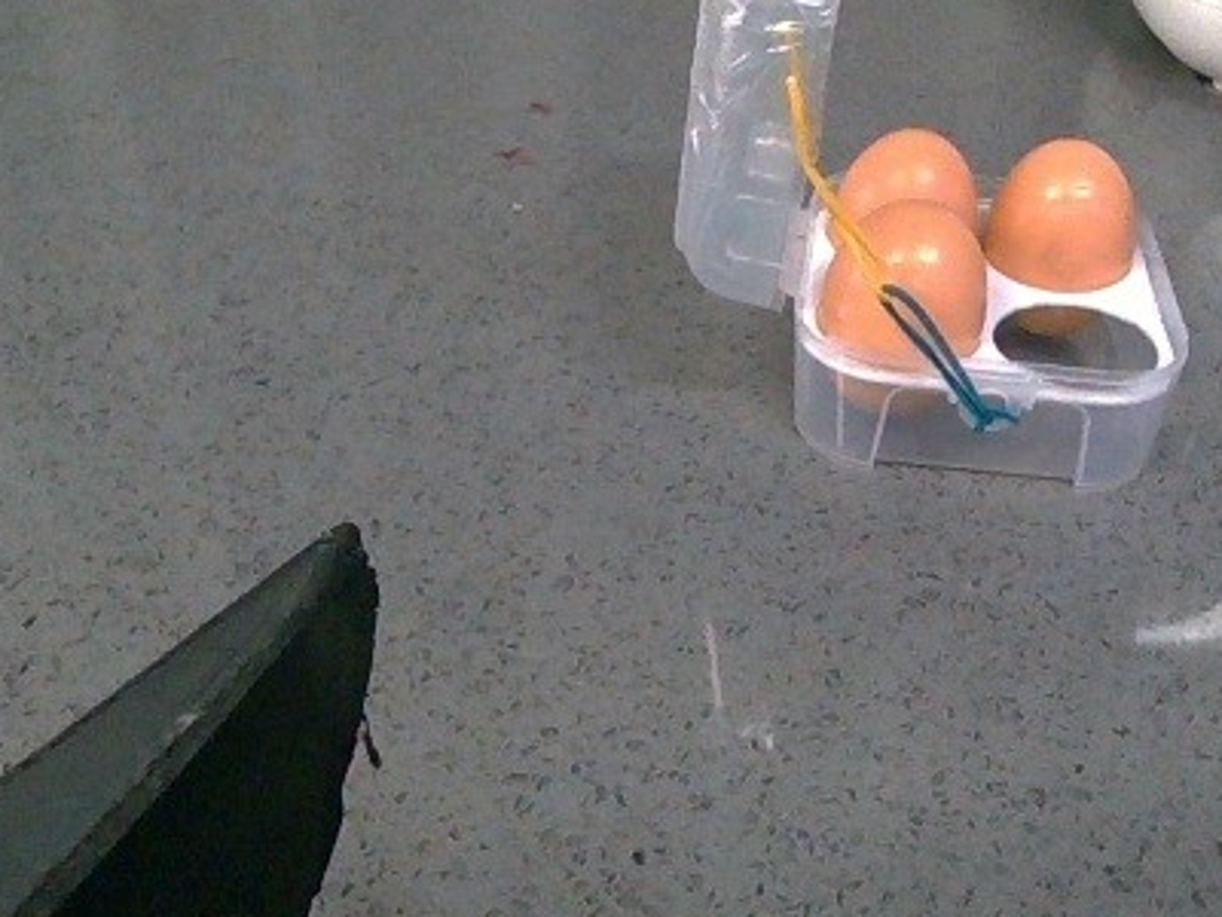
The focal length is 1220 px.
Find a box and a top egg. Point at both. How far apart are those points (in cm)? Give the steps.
Box: pixel (1086, 395), depth ≈ 29.2 cm
Top egg: pixel (918, 160), depth ≈ 33.8 cm
Offset in the image plane ≈ 7.1 cm
Depth offset = 33.8 - 29.2 = 4.6 cm
Straight-line distance = √(offset in the image plane² + depth offset²) = √(7.1² + 4.6²) = 8.5 cm
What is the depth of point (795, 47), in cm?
26.5
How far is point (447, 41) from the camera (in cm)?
56.4
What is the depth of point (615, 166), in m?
0.459
